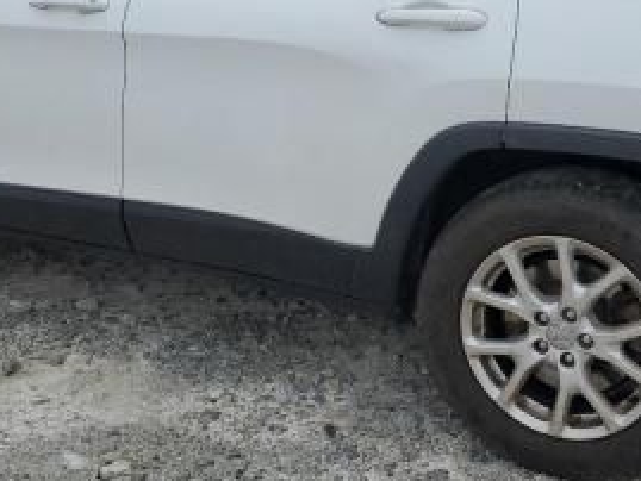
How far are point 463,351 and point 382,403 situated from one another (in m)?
0.51

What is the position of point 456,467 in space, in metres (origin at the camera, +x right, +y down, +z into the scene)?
(0.36, 0.59, 3.23)

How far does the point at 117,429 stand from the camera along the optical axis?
343 cm

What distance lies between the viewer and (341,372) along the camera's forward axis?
3.74m

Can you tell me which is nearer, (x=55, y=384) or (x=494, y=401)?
(x=494, y=401)

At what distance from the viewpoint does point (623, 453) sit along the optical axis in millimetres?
3005

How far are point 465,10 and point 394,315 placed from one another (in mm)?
894

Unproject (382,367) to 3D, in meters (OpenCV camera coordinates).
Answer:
(0.19, 0.39, 3.77)

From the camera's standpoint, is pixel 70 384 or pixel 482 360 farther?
pixel 70 384

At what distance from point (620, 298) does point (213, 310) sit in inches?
63.3

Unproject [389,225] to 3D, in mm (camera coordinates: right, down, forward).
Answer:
(177, -40, 3127)

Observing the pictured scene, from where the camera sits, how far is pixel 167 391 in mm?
3641

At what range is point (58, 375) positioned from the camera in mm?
3752

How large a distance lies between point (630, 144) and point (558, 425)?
2.47ft

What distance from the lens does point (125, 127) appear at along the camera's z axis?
136 inches

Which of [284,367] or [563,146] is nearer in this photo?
[563,146]

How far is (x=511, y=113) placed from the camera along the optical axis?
2855 mm

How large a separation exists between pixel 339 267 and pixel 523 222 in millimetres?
568

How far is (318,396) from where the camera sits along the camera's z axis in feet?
11.8

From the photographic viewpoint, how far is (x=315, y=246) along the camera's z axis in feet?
10.7

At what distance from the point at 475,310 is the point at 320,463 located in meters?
0.60
